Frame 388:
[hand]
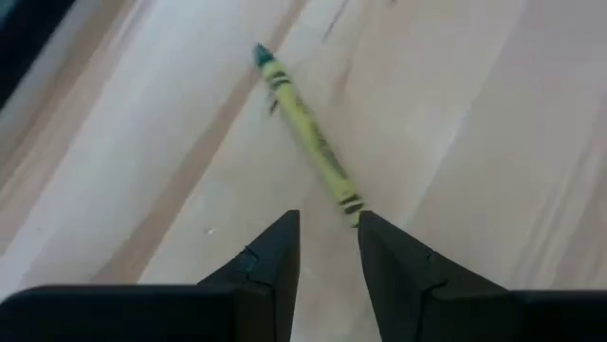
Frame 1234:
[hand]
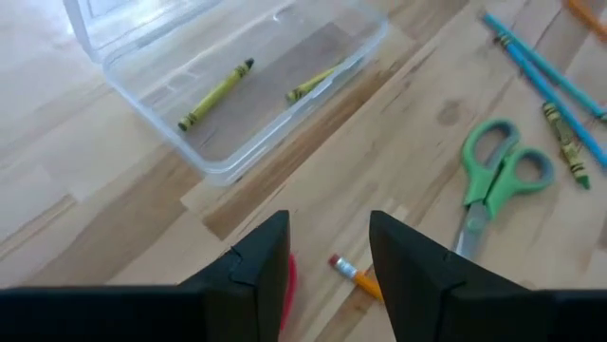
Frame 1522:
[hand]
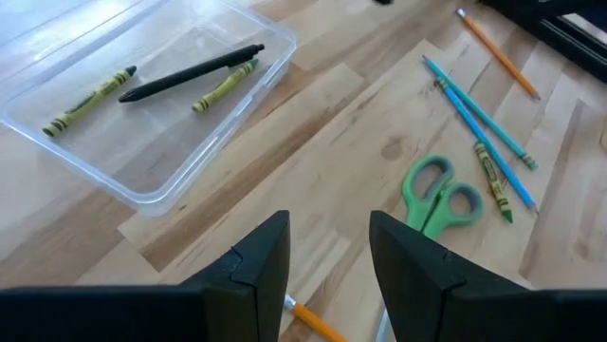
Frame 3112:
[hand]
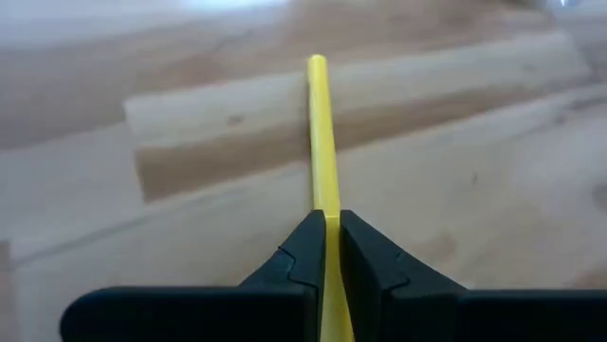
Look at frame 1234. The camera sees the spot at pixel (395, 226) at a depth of 3.5 in.
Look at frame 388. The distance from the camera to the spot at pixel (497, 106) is 5.2 in.
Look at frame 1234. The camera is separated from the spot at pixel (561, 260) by 9.4 in.
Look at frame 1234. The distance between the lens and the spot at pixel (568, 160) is 11.0 in.
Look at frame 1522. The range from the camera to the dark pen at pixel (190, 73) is 11.0 in.
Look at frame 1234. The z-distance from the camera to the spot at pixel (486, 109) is 11.6 in.
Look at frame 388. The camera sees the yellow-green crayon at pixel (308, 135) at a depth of 5.2 in.
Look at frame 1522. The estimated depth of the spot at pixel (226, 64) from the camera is 11.7 in.
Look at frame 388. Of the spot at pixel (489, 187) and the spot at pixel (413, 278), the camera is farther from the spot at pixel (489, 187).
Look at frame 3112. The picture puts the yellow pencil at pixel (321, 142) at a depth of 4.7 in.
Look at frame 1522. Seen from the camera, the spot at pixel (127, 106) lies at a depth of 10.1 in.
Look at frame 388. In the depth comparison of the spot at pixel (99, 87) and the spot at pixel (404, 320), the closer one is the spot at pixel (404, 320).
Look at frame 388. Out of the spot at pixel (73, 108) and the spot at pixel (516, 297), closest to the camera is the spot at pixel (516, 297).
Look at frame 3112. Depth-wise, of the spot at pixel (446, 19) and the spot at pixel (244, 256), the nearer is the spot at pixel (244, 256).
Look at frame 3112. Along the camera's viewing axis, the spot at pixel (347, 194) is 4.7 in out.
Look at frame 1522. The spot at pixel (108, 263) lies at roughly 7.8 in from the camera.
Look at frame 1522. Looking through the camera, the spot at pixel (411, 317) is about 2.9 in away.
